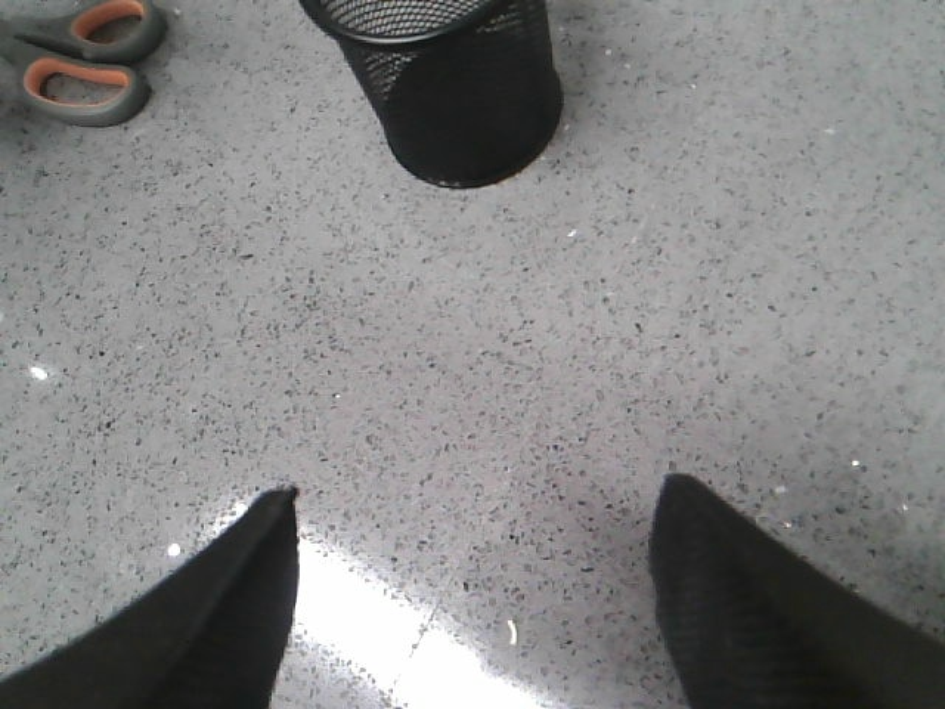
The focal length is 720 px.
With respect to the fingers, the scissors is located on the left.
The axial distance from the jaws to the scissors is 32.3 centimetres.
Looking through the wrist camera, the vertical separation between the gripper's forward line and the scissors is 8.0 centimetres up.
